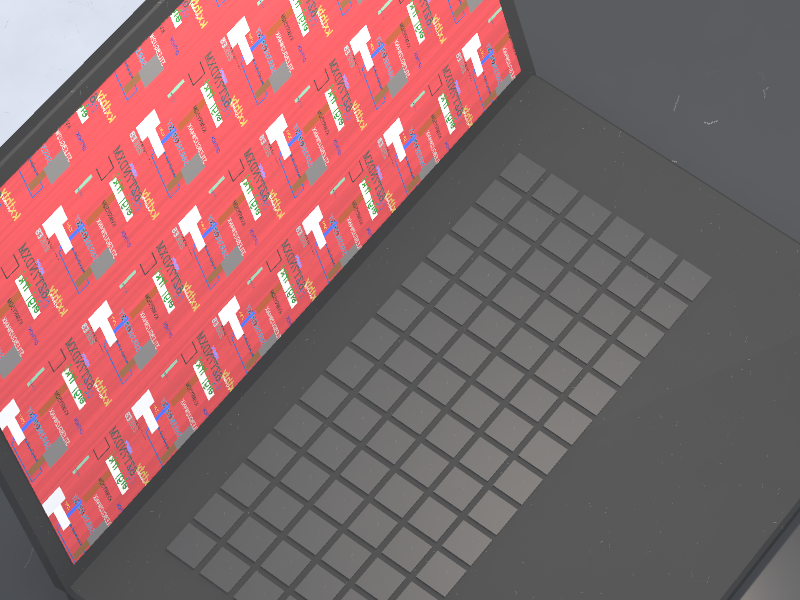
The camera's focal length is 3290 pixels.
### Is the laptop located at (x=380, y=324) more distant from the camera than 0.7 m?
Yes

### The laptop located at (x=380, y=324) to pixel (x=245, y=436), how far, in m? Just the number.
0.08

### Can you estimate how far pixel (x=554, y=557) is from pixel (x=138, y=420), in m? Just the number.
0.19

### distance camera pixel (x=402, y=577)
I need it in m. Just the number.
1.45

